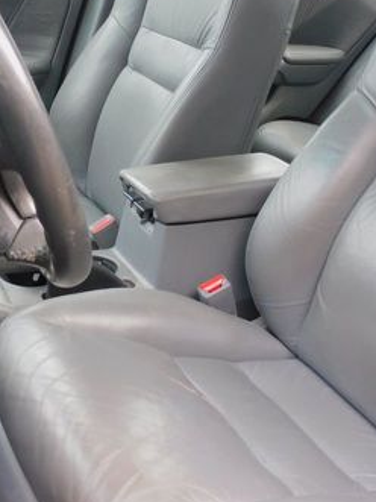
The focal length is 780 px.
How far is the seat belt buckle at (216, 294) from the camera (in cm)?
122.4
